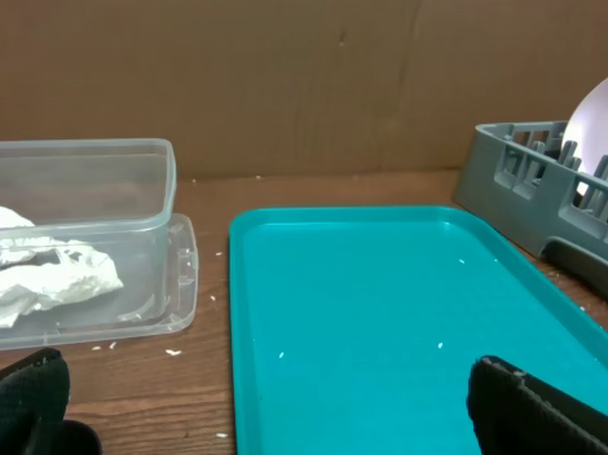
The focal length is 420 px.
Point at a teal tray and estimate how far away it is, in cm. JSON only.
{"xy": [386, 292], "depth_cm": 39.6}
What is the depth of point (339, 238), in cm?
47.9
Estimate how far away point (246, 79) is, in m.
0.562
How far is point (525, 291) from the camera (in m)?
0.406
